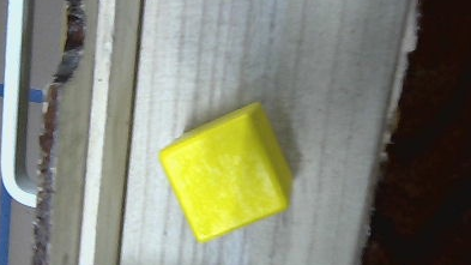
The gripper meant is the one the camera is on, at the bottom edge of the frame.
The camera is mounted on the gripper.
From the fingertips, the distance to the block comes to 10.7cm.
